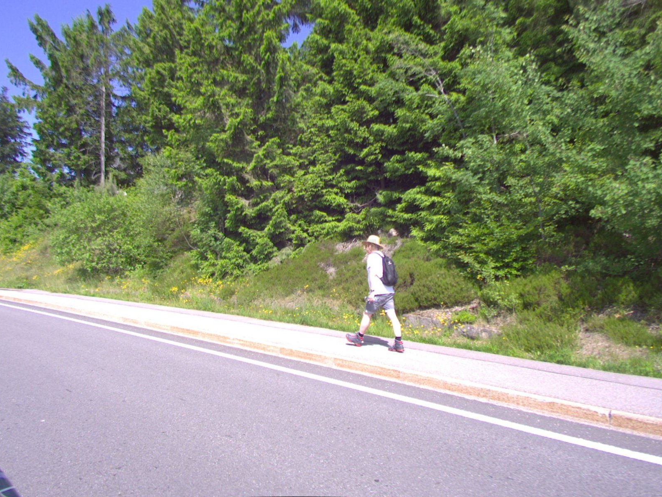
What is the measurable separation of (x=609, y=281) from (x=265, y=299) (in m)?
7.90

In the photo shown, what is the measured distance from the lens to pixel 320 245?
13133mm

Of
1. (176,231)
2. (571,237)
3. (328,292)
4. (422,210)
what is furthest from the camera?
(176,231)

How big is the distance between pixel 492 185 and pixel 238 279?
8.09m

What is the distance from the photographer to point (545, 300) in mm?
7581

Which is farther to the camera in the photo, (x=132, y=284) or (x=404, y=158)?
(x=132, y=284)

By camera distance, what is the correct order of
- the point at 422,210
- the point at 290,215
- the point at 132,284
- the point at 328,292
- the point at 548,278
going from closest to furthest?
1. the point at 548,278
2. the point at 328,292
3. the point at 422,210
4. the point at 290,215
5. the point at 132,284

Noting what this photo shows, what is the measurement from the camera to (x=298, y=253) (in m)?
13.6

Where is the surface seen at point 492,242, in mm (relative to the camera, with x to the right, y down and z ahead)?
(3371, -113, 8922)

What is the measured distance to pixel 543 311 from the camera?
7398 mm

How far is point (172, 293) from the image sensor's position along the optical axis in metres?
14.3

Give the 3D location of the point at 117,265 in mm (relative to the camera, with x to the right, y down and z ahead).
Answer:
(-9199, 719, 17143)

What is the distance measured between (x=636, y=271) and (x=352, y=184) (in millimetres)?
7863

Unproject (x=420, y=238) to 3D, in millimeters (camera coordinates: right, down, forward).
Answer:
(2363, -253, 11172)

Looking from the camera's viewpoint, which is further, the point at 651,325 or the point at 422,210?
the point at 422,210

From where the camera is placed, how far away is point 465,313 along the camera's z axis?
26.6 feet

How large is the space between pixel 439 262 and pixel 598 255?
3.05 meters

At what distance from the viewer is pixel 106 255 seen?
19.5m

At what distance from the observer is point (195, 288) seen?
46.8 ft

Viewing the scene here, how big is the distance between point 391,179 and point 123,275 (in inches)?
483

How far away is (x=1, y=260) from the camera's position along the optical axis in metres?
25.8

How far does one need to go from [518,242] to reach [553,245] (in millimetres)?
1038
